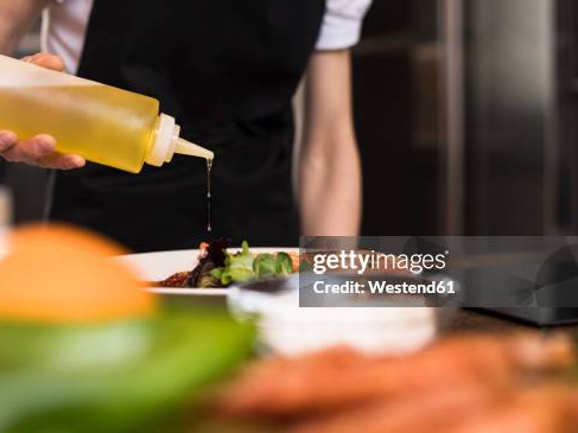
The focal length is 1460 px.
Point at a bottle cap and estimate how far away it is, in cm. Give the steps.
Location: (171, 142)
Opposite edges: (153, 137), (213, 157)
Size in pixels = sqrt((213 - 153)**2 + (157 - 137)**2) = 63 px
Physical size ~ 4.9 cm
Distance = focal length * physical size / size in pixels = 1460 * 4.9 / 63 = 113.6 cm
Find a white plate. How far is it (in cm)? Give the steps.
Location: (179, 263)
Opposite edges: (113, 259), (298, 252)
Size in pixels = sqrt((298 - 113)**2 + (259 - 252)**2) = 185 px
Physical size ~ 15.8 cm
Distance = focal length * physical size / size in pixels = 1460 * 15.8 / 185 = 124.7 cm
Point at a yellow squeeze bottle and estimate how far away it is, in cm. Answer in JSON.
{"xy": [74, 114], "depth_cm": 117.1}
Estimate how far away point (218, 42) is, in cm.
166.4
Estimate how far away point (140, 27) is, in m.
1.62
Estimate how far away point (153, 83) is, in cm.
163.0
